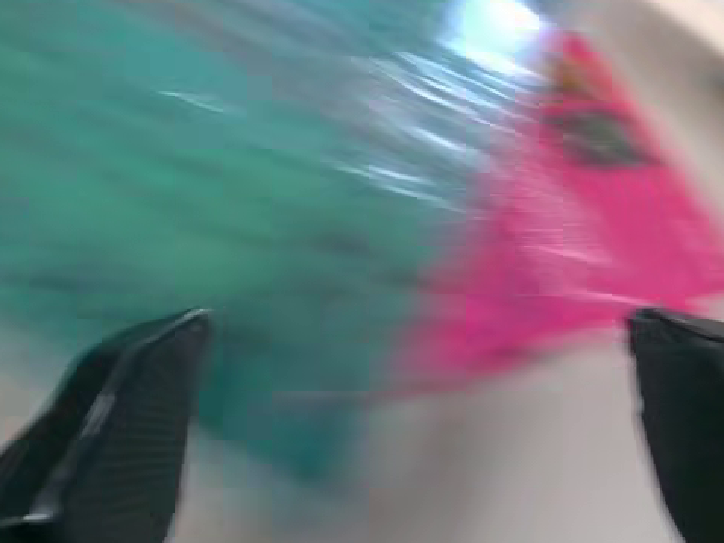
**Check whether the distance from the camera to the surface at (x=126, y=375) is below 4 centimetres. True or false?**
False.

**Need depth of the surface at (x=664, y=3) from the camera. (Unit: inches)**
9.8 inches.

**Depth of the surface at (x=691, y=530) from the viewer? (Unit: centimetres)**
7.8 centimetres.

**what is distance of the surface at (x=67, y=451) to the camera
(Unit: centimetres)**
6.0 centimetres.

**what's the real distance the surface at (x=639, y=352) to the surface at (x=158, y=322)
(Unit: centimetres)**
7.5 centimetres.

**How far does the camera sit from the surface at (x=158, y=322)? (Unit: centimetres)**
8.8 centimetres.

